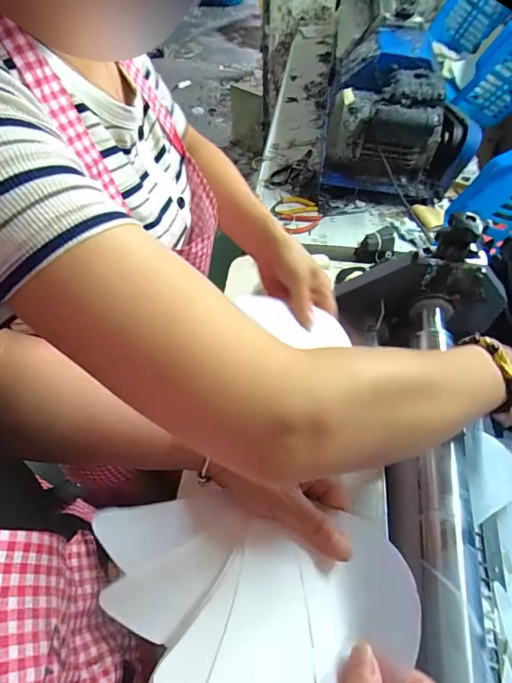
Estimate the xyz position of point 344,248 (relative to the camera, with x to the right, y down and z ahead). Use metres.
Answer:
(0.182, -0.192, 0.846)

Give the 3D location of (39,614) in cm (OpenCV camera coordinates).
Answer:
(-10.2, 12.9, 19.5)

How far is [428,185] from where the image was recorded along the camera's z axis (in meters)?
0.885

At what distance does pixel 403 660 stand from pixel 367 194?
33.81 inches

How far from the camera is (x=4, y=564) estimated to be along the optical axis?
186mm

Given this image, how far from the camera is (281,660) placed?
25.4 cm

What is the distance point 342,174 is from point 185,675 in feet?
2.904

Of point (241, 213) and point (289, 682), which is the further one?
point (241, 213)

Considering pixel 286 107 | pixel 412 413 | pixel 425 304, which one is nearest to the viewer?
pixel 412 413

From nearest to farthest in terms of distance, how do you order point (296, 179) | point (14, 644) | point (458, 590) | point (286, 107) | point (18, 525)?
point (14, 644)
point (18, 525)
point (458, 590)
point (296, 179)
point (286, 107)

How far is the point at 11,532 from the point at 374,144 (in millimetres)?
870

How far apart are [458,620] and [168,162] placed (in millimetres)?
471

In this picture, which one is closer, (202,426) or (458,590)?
(202,426)

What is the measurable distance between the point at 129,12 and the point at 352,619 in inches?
16.54

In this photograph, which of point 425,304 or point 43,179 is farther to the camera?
point 425,304

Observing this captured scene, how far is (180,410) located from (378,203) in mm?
855

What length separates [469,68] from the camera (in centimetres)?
114.2

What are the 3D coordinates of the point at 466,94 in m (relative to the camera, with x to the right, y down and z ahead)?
(0.534, -0.628, 1.047)

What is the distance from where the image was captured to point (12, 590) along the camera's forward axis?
0.611 ft

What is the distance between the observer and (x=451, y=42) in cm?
145.2

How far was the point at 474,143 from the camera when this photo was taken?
824mm

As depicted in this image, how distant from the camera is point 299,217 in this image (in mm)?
896

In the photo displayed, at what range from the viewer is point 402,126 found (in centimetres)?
78.8
